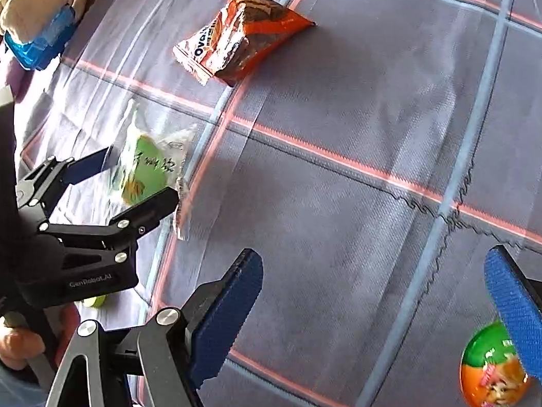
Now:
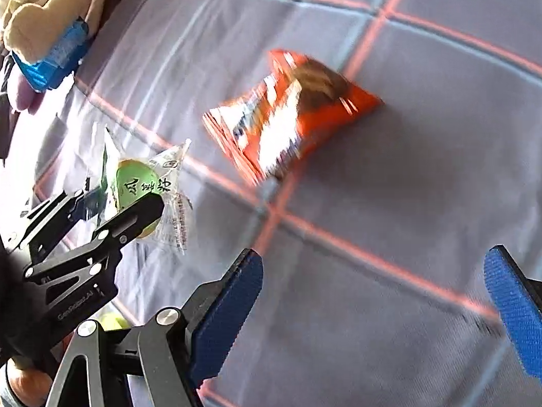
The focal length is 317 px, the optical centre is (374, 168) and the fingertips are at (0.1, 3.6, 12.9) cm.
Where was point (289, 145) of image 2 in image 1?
[236, 50]
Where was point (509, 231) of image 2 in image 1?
[427, 114]
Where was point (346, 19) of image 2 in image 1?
out of view
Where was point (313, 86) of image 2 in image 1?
[256, 6]
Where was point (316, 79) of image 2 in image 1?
[259, 2]
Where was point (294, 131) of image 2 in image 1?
[239, 36]
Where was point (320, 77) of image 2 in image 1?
[262, 2]
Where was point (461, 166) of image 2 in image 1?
[381, 65]
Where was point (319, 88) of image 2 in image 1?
[260, 7]
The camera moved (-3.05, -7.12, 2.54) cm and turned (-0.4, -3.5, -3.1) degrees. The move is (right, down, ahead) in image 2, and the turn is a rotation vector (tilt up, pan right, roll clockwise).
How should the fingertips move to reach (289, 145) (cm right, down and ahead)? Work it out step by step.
Same point in image 1: (236, 50)
Lens distortion: too large to triangulate
Estimated depth ~ 15.6 cm
Right of the camera = (x - centre x) * depth / focal length = (289 - 374) * 15.6 / 317 = -4.2 cm
Down from the camera = (y - centre y) * depth / focal length = (145 - 168) * 15.6 / 317 = -1.1 cm
Offset = (right, down, depth) - fingertips = (-4.2, -1.1, 15.6) - (0.1, 3.6, 12.9) = (-4.3, -4.7, 2.7) cm
Is that point where the fingertips would close? no
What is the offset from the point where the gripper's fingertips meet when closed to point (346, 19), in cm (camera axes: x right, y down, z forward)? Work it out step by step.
Same point in image 1: out of view, so can't triangulate
Estimated depth ~ 22.0 cm
Right of the camera ~ -2.1 cm
Down from the camera ~ -11.2 cm
Offset = (right, down, depth) - fingertips = (-2.1, -11.2, 22.0) - (0.1, 3.6, 12.9) = (-2.2, -14.8, 9.1) cm
Is that point where the fingertips would close? no
